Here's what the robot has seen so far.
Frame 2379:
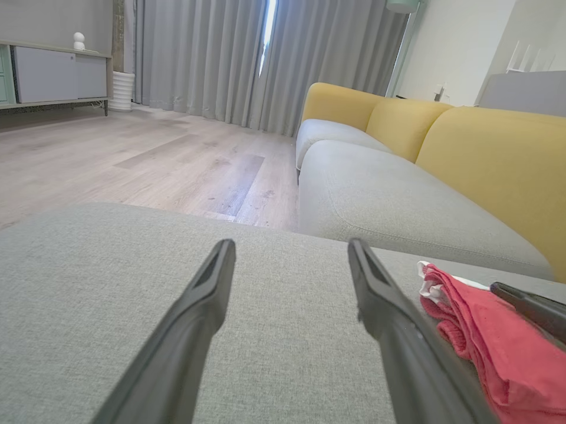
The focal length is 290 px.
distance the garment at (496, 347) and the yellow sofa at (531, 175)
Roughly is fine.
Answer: 859 mm
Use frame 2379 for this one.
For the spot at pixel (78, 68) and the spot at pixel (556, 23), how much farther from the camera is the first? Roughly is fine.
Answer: 623 mm
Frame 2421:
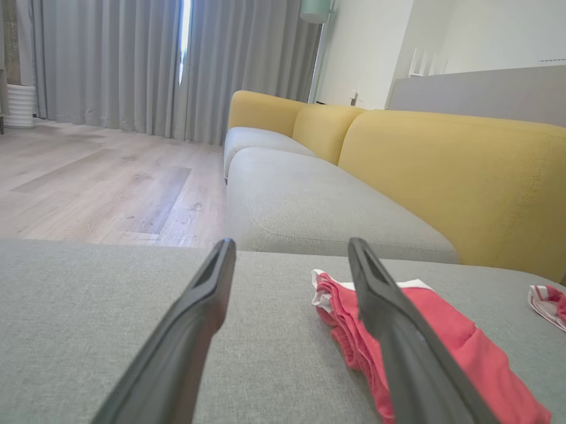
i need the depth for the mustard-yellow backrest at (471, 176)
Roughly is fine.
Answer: 774 mm
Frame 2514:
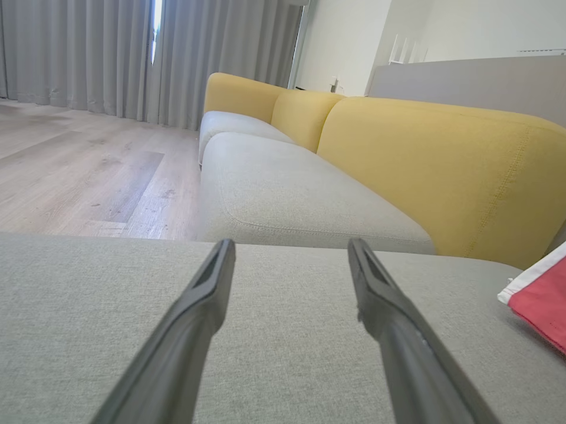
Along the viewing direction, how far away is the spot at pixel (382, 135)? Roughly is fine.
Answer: 1093 mm
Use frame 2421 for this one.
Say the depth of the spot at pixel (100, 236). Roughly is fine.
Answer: 1088 mm
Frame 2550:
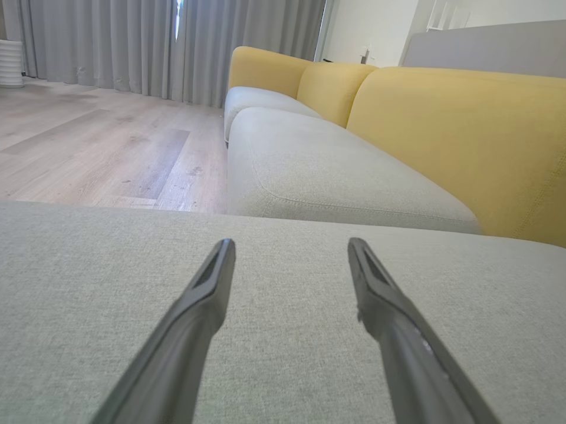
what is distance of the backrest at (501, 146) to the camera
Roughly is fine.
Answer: 689 mm
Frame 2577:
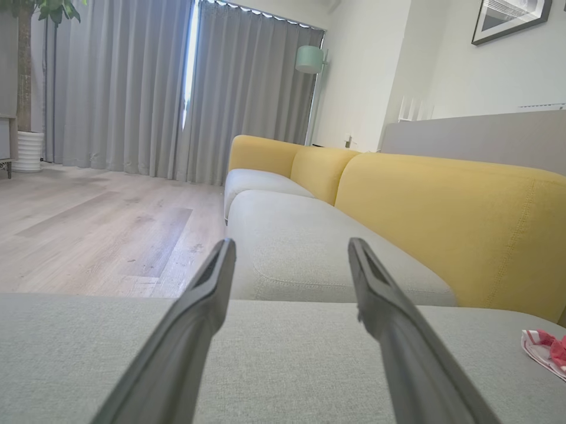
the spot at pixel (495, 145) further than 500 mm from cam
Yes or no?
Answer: yes
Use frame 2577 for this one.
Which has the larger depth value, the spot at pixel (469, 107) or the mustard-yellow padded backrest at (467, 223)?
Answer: the spot at pixel (469, 107)
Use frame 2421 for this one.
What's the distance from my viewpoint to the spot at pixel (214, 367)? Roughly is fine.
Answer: 215 mm
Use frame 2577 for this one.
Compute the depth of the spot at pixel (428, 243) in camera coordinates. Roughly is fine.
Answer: 911 mm
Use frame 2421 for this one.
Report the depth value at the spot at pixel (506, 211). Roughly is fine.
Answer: 674 mm
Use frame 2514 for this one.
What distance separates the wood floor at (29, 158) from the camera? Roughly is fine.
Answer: 1508 mm
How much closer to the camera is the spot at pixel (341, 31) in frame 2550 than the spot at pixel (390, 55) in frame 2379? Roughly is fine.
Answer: 655 mm
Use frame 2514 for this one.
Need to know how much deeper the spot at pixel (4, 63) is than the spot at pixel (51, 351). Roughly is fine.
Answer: 2537 mm
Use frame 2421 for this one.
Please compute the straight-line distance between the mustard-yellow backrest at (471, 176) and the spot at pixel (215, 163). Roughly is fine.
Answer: 2117 mm
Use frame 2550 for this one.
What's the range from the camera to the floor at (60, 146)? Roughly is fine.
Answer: 1421 mm
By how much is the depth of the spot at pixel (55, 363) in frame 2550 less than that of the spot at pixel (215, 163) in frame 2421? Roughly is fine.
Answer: 2404 mm
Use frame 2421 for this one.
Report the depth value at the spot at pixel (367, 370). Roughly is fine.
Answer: 214 mm
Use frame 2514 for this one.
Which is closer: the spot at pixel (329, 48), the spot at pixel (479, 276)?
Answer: the spot at pixel (479, 276)
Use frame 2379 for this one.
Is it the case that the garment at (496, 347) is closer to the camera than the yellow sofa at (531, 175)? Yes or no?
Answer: yes
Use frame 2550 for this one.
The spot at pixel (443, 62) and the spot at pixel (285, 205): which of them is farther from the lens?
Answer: the spot at pixel (443, 62)
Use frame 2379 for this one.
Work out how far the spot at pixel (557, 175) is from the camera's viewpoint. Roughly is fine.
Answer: 729 mm
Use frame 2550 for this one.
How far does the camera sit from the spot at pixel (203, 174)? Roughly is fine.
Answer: 1468 mm
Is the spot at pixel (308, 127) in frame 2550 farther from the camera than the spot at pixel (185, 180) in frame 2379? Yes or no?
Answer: no
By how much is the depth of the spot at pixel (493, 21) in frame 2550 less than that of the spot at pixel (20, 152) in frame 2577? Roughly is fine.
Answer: 1059 mm
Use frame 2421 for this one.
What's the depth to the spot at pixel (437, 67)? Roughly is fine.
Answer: 1738 mm
